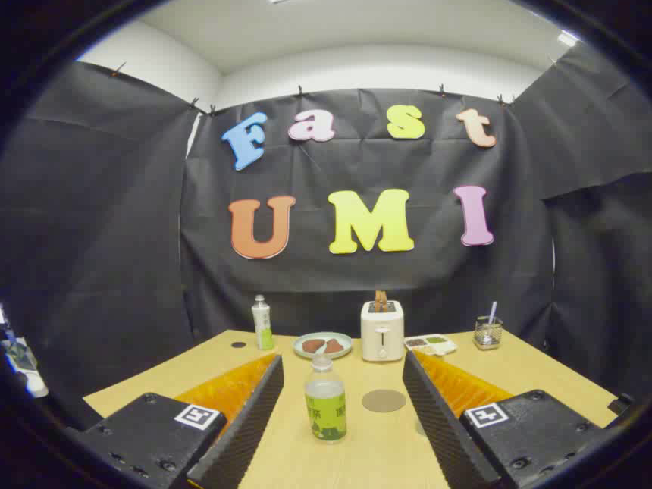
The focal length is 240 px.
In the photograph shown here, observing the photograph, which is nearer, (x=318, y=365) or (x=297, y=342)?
(x=318, y=365)

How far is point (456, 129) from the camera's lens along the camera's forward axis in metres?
1.003

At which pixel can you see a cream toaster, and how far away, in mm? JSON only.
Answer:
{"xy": [383, 330], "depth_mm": 597}

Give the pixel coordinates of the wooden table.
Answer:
[308,474]

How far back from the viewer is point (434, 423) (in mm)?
69

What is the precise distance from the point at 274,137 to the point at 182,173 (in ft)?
1.702

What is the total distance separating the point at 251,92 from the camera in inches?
47.06

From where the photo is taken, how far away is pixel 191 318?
1000 millimetres

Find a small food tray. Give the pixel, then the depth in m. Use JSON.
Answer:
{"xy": [432, 344], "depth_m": 0.654}

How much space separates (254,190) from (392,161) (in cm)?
65.2

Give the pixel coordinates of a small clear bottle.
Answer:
(325, 402)

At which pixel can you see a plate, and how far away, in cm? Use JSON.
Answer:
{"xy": [298, 349], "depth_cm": 71.0}

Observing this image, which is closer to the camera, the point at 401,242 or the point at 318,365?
the point at 318,365

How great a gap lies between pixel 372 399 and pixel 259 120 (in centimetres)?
144.3

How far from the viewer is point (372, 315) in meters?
0.630

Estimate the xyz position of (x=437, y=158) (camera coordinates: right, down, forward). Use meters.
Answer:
(0.510, -0.477, 0.997)

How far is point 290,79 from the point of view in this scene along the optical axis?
117.6cm

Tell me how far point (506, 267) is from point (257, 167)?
1.270 meters

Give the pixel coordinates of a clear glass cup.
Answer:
(487, 331)

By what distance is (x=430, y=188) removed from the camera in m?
0.976

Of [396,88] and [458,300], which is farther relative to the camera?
[396,88]

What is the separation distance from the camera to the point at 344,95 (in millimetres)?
1105

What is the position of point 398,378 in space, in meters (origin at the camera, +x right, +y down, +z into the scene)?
(0.172, 0.377, 0.494)
